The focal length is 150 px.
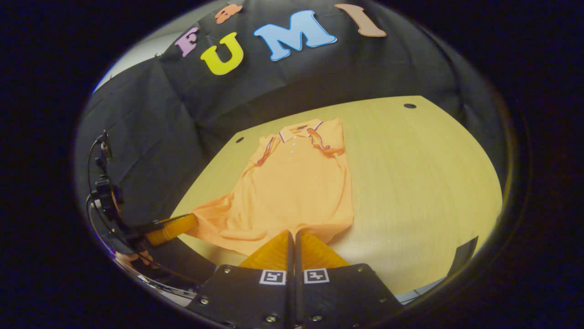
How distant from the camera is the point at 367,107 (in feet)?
1.619

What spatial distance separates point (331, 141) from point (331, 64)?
46.4cm

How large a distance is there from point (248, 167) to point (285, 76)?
520mm

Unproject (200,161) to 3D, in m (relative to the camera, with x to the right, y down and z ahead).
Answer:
(-0.714, -0.060, 0.976)

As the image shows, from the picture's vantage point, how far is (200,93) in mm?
700

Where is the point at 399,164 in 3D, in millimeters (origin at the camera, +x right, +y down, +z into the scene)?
(218, -9, 240)

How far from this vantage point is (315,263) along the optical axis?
0.080m

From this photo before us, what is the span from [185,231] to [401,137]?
21.51 inches

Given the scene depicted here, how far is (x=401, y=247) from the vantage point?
0.132 meters

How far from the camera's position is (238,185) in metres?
0.394

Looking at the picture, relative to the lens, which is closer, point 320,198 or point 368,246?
point 368,246

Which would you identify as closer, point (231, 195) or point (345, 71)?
point (231, 195)

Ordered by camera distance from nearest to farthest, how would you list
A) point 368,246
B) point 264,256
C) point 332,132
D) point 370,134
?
point 264,256, point 368,246, point 370,134, point 332,132

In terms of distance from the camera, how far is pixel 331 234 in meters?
0.170

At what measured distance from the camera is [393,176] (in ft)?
0.749

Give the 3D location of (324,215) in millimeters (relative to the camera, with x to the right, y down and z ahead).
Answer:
(54, 92, 235)

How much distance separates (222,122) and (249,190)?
2.377ft

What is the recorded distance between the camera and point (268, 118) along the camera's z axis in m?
0.768

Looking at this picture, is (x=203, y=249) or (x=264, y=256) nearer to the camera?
(x=264, y=256)

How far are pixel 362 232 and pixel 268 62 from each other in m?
0.812

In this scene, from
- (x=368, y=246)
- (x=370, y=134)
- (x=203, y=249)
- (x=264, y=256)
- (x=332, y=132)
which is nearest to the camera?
(x=264, y=256)

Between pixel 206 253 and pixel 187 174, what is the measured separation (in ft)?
3.325

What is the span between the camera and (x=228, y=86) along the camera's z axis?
0.657 m
